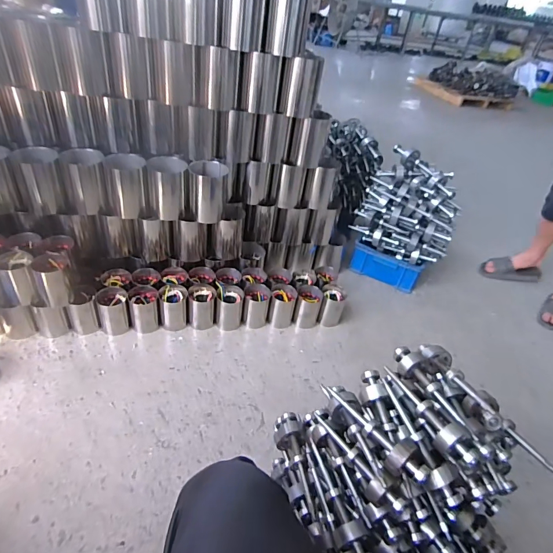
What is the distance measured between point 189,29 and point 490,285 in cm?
147.4

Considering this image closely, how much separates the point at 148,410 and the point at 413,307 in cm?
104.7

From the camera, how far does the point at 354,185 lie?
1.626 m

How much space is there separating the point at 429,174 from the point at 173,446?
122.3 centimetres

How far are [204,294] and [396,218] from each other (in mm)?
748

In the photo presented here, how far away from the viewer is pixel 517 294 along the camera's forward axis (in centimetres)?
154.6

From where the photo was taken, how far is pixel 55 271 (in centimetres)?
103.6

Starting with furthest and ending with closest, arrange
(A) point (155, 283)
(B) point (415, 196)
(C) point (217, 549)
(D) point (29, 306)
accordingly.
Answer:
(B) point (415, 196), (A) point (155, 283), (D) point (29, 306), (C) point (217, 549)

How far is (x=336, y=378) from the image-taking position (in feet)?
3.815

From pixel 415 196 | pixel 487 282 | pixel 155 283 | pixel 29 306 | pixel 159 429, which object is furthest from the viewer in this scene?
pixel 487 282

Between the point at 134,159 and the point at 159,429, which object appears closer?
the point at 159,429

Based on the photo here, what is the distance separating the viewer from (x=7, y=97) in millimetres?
1019

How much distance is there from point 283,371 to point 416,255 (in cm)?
68.3

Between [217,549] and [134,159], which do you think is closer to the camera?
[217,549]

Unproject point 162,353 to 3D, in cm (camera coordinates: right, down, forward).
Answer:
(-35.2, 23.9, 115.8)

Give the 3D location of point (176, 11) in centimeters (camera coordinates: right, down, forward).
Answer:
(-25.2, -66.7, 94.5)

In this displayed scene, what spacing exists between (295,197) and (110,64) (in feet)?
2.240

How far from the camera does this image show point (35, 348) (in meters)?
1.095

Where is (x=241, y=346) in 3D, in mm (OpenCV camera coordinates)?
(-116, 230, 1236)

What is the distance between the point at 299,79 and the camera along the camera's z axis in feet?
3.579

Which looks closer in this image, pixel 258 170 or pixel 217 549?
pixel 217 549

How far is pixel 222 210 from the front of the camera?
47.53 inches

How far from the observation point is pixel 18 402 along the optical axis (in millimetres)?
963
